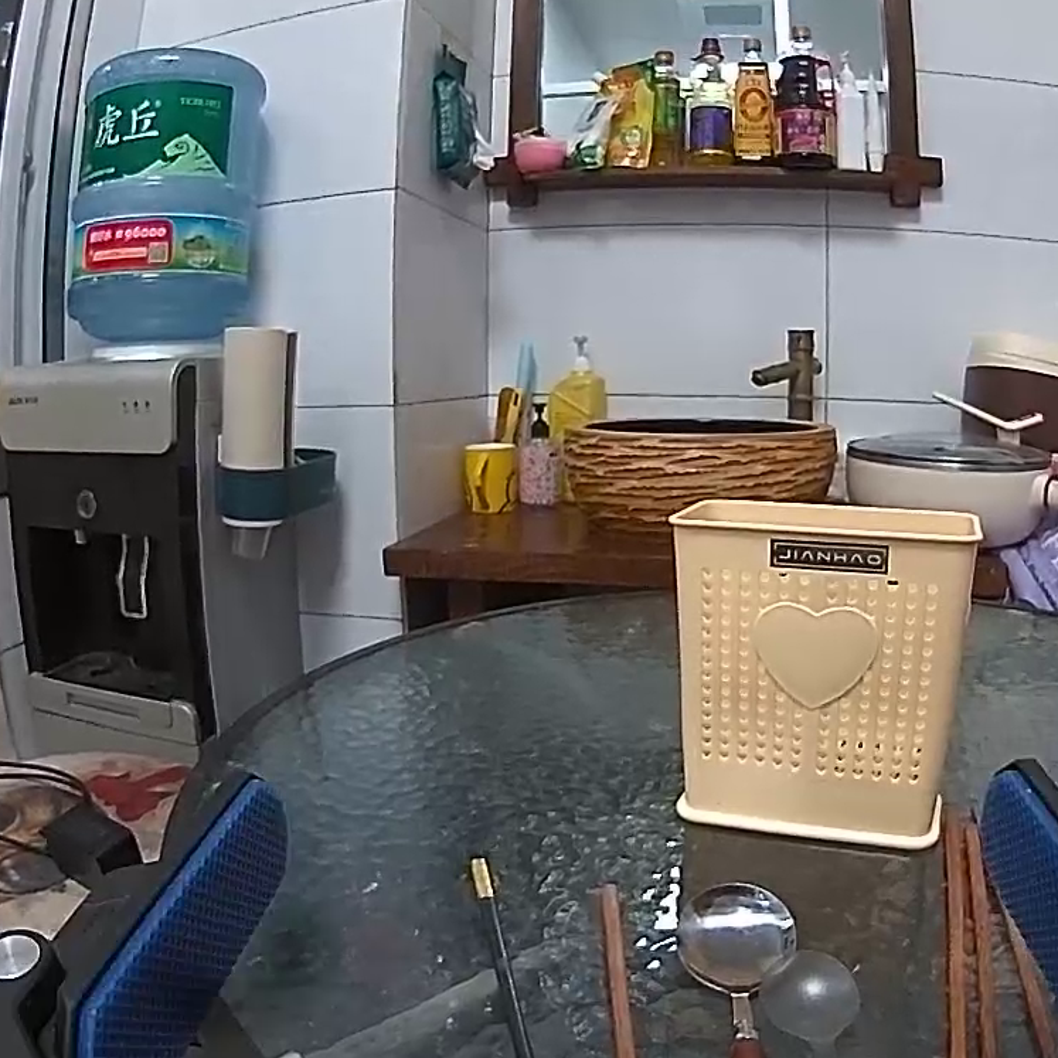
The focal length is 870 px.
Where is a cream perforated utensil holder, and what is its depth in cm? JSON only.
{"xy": [826, 676], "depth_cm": 38.3}
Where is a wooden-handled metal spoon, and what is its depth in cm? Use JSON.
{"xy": [744, 1013], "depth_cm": 27.4}
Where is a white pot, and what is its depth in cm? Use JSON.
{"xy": [939, 486], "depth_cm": 100.1}
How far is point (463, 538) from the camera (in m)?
1.164
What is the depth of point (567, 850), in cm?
39.5
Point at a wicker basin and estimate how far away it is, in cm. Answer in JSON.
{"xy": [704, 468], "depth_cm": 105.7}
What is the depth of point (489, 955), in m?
0.312
